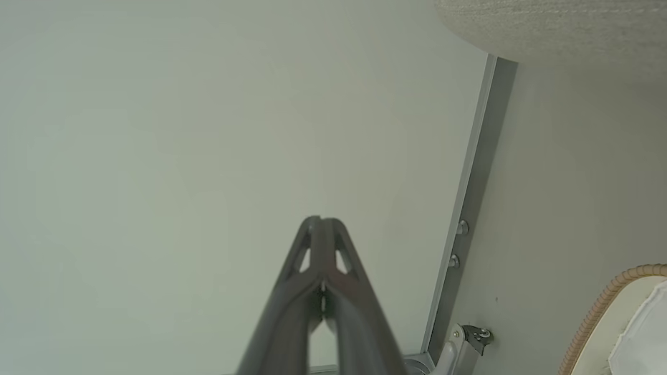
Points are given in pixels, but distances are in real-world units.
Please estimate how far the spot at [328, 5] lies from the spot at [115, 67].
Measured point to point, the spot at [328, 5] and the spot at [115, 67] are 37 cm apart.
Please verify whether the lens is less than 23 cm from the spot at [578, 206]. True or false?
false
does the camera sit more than 28 cm from the spot at [434, 62]
True or false?
true
What is the depth value of the spot at [115, 67]?
From where the picture was taken, the spot at [115, 67] is about 56 cm away.
Is the spot at [33, 357] nearer the camera than the spot at [543, 81], or is it the reverse?
Of the spot at [543, 81] and the spot at [33, 357], the one nearer the lens is the spot at [543, 81].
how about the spot at [327, 19], is it farther than 24 cm from the camera
True or false?
true
The spot at [328, 5]: more than 100 cm from the lens or not? True or false?
false
In three-dimensional space, how far apart are the spot at [434, 62] and the spot at [327, 19]?
The direct distance between the spot at [434, 62] and the spot at [327, 19] works out to 21 cm.
